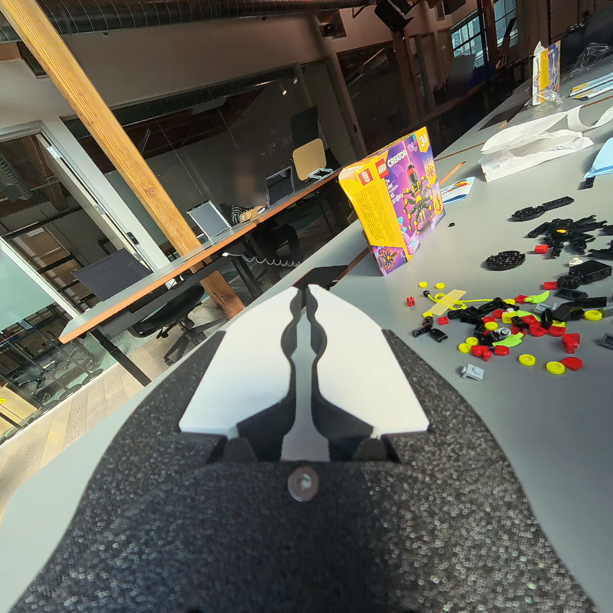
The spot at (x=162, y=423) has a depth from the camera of 6.3 cm.
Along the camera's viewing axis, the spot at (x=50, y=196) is 316.6 cm out.
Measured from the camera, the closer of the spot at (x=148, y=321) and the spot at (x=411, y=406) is the spot at (x=411, y=406).
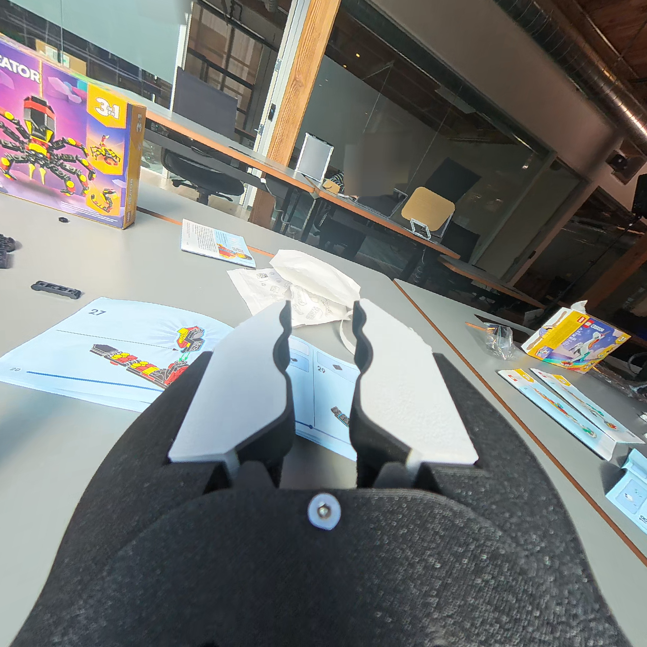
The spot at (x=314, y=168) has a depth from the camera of 229.0 cm.
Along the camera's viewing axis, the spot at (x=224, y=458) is 6.2 cm out.
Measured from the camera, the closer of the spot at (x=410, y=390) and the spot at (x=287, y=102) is the spot at (x=410, y=390).
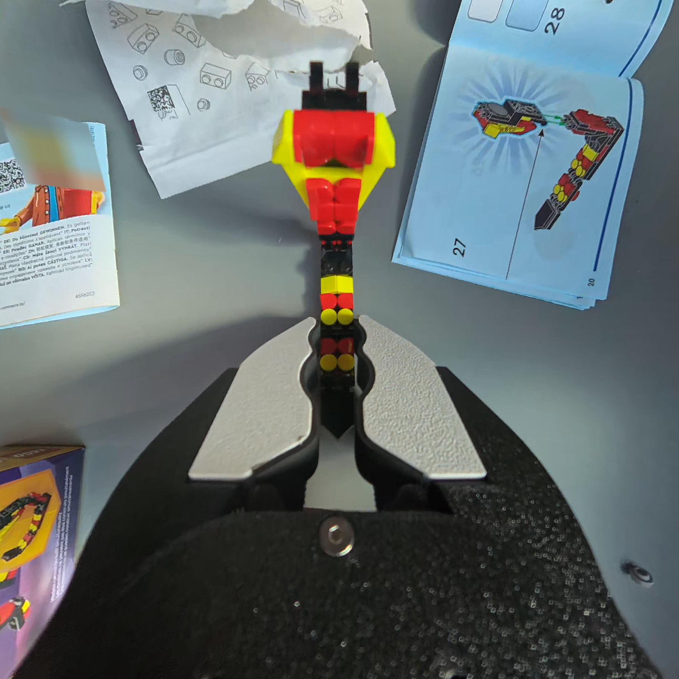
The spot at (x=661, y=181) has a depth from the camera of 15.5 cm.
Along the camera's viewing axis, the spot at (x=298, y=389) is 8.5 cm out.
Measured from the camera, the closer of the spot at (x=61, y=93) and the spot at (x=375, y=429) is the spot at (x=375, y=429).
